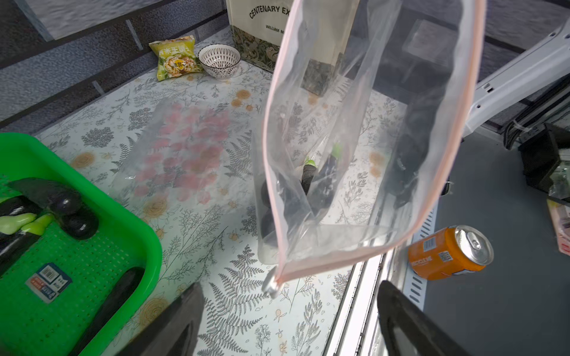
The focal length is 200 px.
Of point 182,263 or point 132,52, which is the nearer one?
point 182,263

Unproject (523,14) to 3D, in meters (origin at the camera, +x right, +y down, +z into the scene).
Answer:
(0.536, -0.348, 0.456)

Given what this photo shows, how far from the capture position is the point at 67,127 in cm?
44.9

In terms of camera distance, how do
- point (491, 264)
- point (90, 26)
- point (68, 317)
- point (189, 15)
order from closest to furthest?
point (68, 317) → point (491, 264) → point (90, 26) → point (189, 15)

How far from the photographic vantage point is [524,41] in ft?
1.578

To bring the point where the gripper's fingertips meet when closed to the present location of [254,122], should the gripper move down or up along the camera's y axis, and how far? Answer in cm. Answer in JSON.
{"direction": "up", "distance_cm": 18.5}

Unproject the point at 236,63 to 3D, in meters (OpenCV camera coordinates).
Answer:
(-0.140, -0.287, 0.543)

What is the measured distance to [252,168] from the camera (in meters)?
0.453

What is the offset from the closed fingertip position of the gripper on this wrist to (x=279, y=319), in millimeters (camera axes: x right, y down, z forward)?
(-13, 161, 223)

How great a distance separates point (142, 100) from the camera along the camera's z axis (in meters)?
0.516

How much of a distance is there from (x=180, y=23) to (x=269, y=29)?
318 millimetres

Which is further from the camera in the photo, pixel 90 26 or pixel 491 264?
pixel 90 26

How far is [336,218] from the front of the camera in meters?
0.413

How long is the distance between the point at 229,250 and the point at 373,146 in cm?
41.9

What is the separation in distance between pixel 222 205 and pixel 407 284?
1.230ft

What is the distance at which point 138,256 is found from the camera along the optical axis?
33.1cm

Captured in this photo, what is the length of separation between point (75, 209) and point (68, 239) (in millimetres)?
75

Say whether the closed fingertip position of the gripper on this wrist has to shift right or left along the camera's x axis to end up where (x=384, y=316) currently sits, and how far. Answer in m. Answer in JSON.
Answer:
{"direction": "right", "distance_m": 0.043}

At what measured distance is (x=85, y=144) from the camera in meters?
0.433

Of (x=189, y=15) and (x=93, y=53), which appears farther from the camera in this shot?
(x=189, y=15)

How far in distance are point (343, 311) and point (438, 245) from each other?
7.15 inches

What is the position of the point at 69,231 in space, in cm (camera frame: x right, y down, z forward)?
(-33.6, 7.9, 30.7)

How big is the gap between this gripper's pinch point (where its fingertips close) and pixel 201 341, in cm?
29.3

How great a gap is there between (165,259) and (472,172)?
730 millimetres

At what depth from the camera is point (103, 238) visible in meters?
0.343

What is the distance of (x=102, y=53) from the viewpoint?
503 mm

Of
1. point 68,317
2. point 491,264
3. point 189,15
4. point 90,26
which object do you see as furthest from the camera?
point 189,15
